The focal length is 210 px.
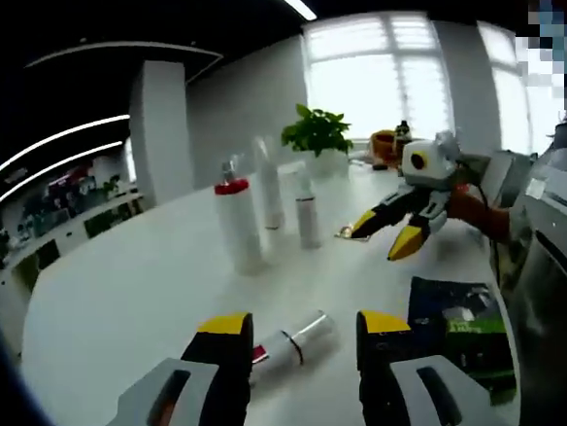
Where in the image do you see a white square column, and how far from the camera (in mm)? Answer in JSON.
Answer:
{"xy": [163, 129], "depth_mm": 2294}

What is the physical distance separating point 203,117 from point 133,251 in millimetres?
3517

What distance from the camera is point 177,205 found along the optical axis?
2.749 ft

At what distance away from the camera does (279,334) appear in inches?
5.81

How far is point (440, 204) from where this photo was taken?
7.82 inches

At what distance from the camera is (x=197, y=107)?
3.238 meters

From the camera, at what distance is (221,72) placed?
2759 millimetres

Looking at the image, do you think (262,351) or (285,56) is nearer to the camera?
(262,351)

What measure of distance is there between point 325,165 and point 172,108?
101.32 inches

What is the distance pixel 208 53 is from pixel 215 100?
89.3cm

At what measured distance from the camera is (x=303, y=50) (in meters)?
2.048

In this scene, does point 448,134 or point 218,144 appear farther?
point 218,144

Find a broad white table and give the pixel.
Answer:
(124, 285)

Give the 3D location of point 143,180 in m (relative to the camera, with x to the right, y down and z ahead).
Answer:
(-1.993, -0.468, 2.395)

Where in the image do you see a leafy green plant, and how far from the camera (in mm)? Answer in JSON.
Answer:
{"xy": [316, 129], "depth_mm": 965}

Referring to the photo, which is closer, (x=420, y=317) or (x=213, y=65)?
(x=420, y=317)

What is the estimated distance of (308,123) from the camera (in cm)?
97.9

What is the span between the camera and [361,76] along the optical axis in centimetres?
187.7

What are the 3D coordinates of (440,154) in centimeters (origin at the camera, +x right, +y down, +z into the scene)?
(20.5, -8.1, 20.6)

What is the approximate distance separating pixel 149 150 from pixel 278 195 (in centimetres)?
265.7
